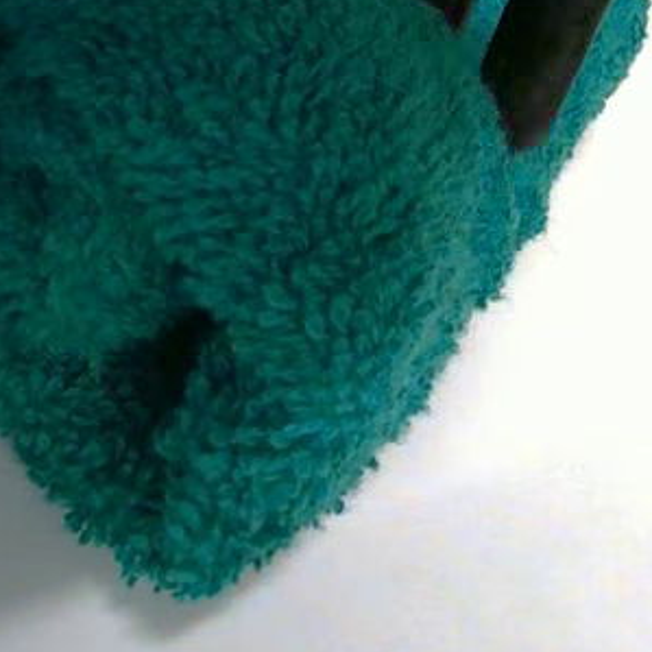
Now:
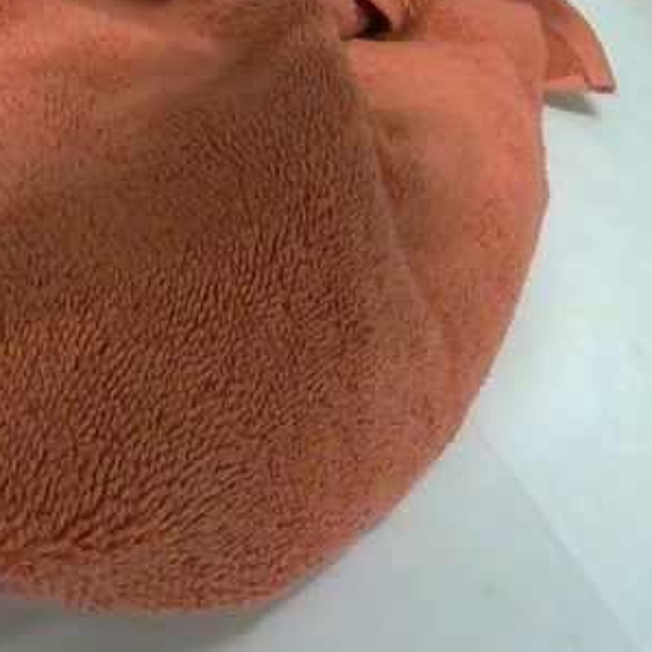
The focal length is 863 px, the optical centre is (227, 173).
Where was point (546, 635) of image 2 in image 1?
out of view
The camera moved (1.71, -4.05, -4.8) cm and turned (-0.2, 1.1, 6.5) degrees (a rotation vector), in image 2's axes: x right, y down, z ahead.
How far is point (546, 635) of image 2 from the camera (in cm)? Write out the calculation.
In image 1: out of view, so can't triangulate
Depth ≈ 19.1 cm
